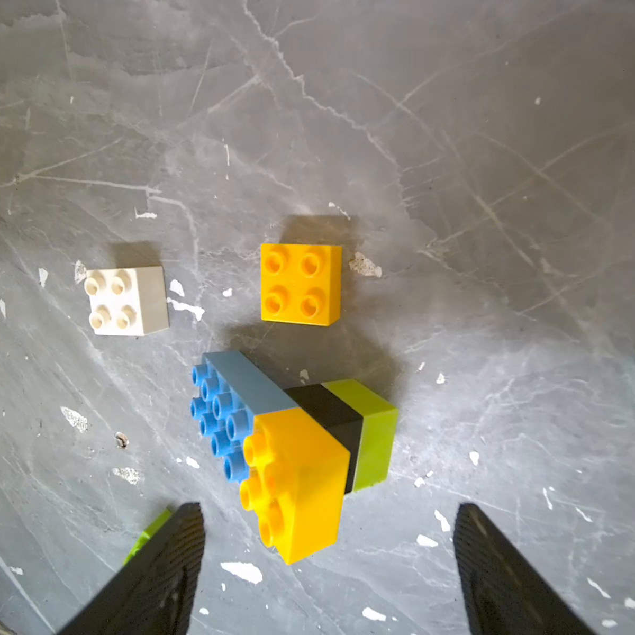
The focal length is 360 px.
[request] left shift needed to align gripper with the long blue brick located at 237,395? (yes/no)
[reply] Yes.
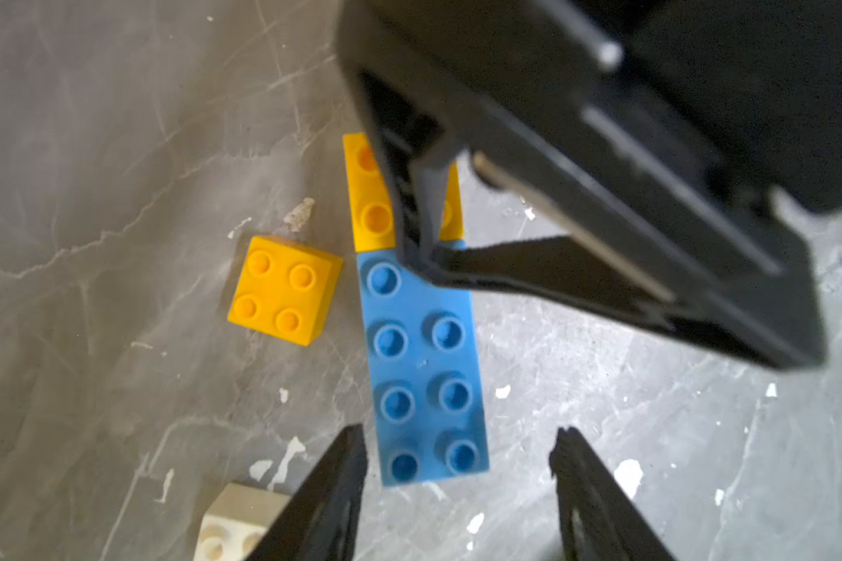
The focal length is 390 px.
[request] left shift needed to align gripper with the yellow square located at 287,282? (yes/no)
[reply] Yes.
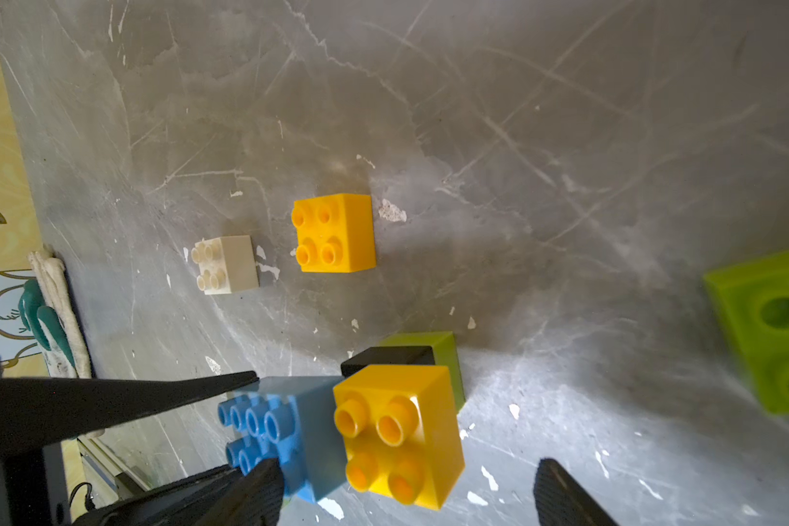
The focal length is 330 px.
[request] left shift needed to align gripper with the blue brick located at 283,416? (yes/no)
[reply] Yes.
